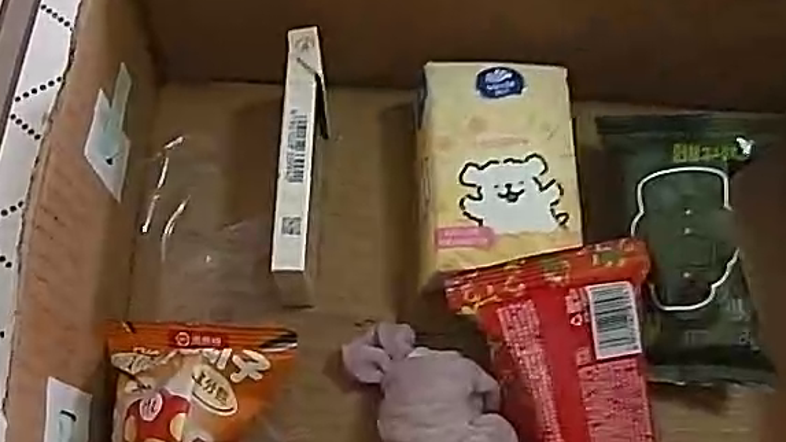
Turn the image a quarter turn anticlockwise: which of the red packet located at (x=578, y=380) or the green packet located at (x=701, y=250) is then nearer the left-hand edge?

the green packet

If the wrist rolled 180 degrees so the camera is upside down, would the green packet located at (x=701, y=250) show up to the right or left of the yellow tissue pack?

left

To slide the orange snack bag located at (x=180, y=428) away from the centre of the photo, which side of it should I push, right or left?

right

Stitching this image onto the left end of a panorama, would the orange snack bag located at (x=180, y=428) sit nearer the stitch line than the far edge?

no

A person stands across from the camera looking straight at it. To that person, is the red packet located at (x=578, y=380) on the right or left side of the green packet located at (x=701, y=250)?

right

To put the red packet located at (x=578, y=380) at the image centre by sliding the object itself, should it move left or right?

left

